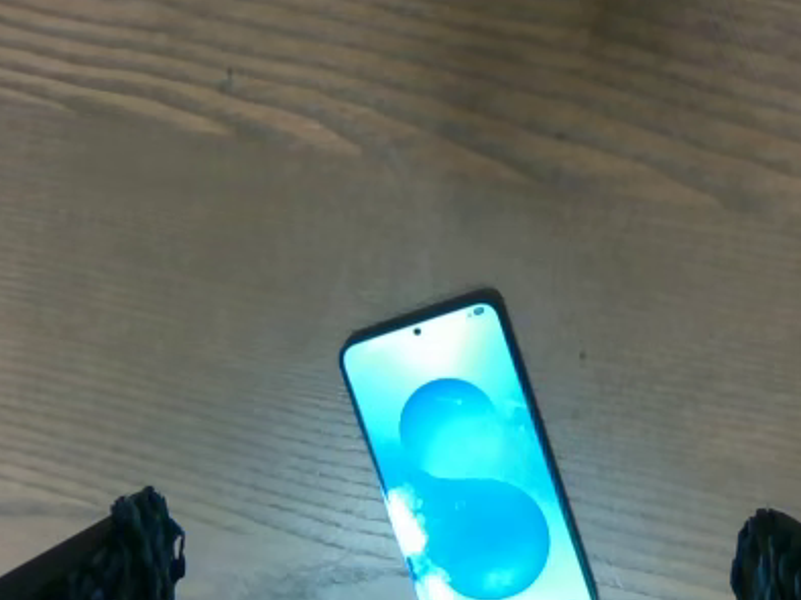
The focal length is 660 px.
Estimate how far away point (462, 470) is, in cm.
29.1
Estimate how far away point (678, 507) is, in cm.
29.7
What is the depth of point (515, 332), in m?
0.297
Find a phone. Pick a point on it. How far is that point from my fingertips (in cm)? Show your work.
Where the fingertips would meet: pixel (448, 549), depth ≈ 9.5 cm
Phone: pixel (442, 397), depth ≈ 29.0 cm
Ahead = object depth − fingertip depth = 29.0 − 9.5 = 19.5 cm
Right of the fingertips ≈ -0.5 cm
Down from the fingertips ≈ 0.2 cm
Distance = √(ahead² + right² + down²) = √(19.5² + (-0.5)² + 0.2²) = 19.5 cm
